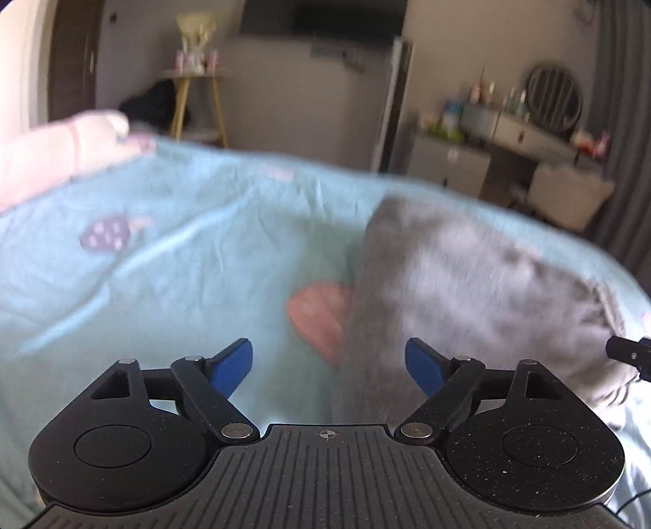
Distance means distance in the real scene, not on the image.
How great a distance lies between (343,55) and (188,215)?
1.61 m

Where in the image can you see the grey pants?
(467, 293)

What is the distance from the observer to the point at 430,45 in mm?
1266

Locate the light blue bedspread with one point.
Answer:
(171, 277)

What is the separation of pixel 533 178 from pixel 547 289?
1226 millimetres

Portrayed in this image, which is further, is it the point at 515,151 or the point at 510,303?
the point at 515,151

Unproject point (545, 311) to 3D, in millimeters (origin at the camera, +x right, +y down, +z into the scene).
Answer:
(209, 38, 238)

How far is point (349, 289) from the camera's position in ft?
1.00

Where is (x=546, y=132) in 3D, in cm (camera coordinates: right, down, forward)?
(111.6, -71.2, 114.1)

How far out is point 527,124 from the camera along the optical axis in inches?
43.54

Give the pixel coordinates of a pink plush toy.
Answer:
[61, 150]

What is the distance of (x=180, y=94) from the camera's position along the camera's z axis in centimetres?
137.9

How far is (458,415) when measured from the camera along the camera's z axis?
0.07m

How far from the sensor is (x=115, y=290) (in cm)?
25.0

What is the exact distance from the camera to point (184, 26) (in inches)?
46.25

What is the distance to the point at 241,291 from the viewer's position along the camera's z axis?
0.916 ft

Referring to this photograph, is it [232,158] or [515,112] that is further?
[515,112]

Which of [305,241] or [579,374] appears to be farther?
[305,241]

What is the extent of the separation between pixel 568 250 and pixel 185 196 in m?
0.74

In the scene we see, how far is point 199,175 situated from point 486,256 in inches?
18.48
